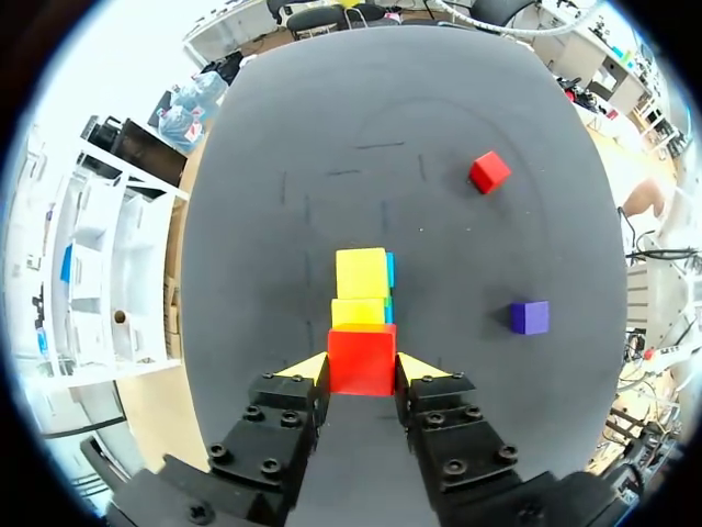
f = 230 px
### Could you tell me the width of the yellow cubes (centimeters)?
About 3.2 cm, judging by the image.

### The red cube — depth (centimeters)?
I'd say 9.8 cm.

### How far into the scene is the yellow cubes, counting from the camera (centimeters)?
13.9 cm, roughly.

